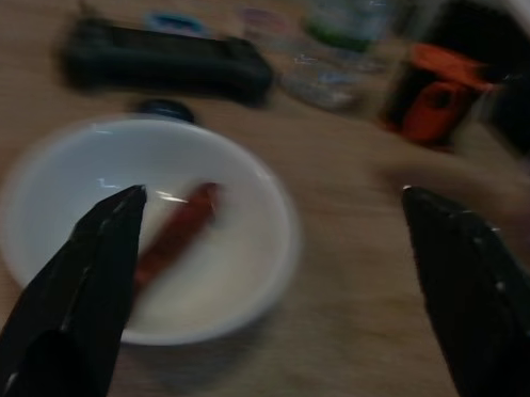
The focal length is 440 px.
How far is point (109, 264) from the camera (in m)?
0.08
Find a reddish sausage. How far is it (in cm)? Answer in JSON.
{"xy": [175, 235], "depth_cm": 25.3}
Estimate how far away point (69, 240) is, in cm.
8.2
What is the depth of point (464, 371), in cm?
7.8
